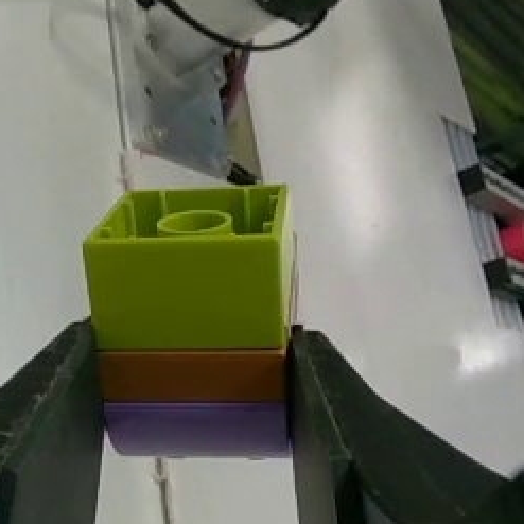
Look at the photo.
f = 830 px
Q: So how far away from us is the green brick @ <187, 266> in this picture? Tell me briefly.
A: About 13.4 centimeters.
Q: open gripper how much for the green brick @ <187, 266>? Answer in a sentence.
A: My estimate is 3.4 centimeters.
